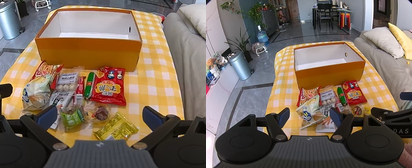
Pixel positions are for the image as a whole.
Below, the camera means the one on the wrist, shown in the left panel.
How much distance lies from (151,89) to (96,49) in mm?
194

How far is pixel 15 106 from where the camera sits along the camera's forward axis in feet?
1.070

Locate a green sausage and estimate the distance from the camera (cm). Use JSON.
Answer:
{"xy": [89, 84], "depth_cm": 36.2}

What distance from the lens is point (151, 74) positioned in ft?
1.357

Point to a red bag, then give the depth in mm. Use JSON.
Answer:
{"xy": [109, 88], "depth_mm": 352}

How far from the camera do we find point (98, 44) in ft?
1.130

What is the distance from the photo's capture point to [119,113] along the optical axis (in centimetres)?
32.7

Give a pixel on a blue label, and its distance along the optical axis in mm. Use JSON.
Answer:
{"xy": [26, 95], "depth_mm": 280}

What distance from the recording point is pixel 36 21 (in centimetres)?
146.6

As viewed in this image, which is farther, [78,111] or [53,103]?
[53,103]

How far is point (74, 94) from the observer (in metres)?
0.349

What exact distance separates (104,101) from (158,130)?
26.6 centimetres

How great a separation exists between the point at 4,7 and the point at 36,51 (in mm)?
1073

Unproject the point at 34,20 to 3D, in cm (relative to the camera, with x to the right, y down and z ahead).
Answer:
(-90.7, -82.0, 148.7)

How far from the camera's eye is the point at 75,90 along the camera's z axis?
351 millimetres

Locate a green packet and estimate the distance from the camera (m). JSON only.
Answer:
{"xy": [72, 116], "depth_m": 0.276}

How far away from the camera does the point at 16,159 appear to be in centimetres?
4.3

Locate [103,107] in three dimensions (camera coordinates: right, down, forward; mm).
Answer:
(1, 56, 318)

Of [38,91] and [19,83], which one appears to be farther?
[19,83]

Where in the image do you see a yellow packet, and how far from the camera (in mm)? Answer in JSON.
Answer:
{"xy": [116, 129], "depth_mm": 299}

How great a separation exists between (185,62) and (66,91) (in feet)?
1.895

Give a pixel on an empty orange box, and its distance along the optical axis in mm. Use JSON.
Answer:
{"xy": [88, 53], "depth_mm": 370}
